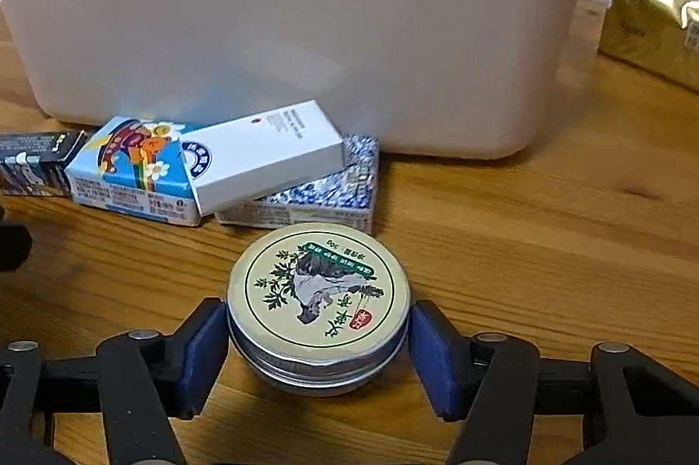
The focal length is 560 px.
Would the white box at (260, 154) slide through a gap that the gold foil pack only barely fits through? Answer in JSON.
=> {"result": "yes"}
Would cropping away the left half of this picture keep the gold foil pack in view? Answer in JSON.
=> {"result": "yes"}
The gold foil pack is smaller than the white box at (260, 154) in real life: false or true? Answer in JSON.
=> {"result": "false"}
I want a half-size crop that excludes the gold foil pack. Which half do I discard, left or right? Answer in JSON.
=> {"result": "right"}
